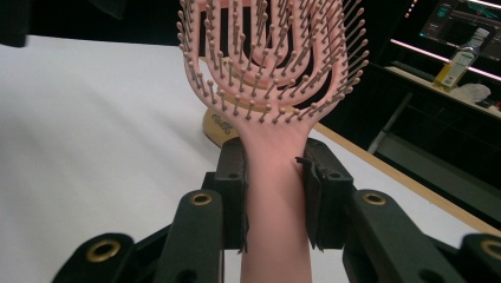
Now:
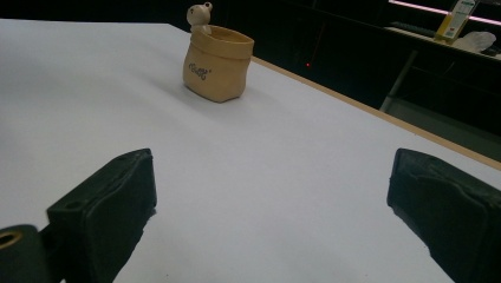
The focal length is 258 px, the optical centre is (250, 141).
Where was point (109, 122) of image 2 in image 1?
[127, 184]
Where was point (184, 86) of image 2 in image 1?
[203, 133]
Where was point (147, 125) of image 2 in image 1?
[168, 190]
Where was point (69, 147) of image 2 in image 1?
[85, 224]
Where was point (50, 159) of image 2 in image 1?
[64, 243]
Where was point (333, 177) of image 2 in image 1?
hidden
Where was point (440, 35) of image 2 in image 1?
[438, 82]
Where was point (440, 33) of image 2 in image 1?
[439, 80]
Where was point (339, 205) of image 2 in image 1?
out of view
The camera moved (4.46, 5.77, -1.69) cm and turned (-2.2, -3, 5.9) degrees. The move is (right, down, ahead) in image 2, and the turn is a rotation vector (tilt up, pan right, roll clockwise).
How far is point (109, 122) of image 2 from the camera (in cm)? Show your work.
In image 1: (127, 184)
Lens distortion: small
Corrected for the turn = (127, 184) rotated by (2.2, 3, -5.9) degrees = (148, 184)
Disparity in y = 184 - 122 = 62 px
Pixels from centre = 184 - 141 = 43 px
Depth = (focal length · move down - pixels from centre · move ahead) / disparity = (258 · 5.77 - 43 · (-1.69)) / 62 = (1488.66 - (-72.67)) / 62 = 1561.33 / 62 = 25.2 cm
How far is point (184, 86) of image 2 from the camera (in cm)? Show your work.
In image 1: (203, 133)
Lens distortion: small
Corrected for the turn = (203, 133) rotated by (2.2, 3, -5.9) degrees = (216, 127)
Disparity in y = 127 - 86 = 41 px
Pixels from centre = 127 - 141 = -14 px
Depth = (focal length · move down - pixels from centre · move ahead) / disparity = (258 · 5.77 - (-14) · (-1.69)) / 41 = (1488.66 - 23.66) / 41 = 1465 / 41 = 35.7 cm
